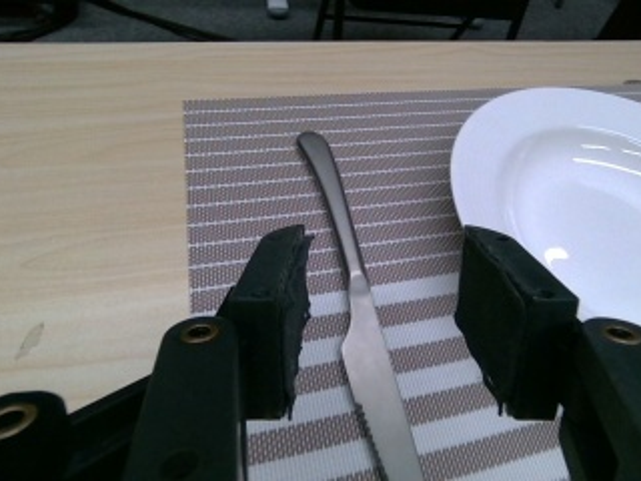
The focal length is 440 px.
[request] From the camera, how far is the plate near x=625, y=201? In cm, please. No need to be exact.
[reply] 26 cm.
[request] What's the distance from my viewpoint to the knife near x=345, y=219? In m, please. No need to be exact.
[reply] 0.23 m.
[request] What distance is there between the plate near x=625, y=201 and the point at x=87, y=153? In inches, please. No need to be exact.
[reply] 13 in.
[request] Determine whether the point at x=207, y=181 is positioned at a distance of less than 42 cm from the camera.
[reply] Yes.
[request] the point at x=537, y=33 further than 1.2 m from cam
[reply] Yes.
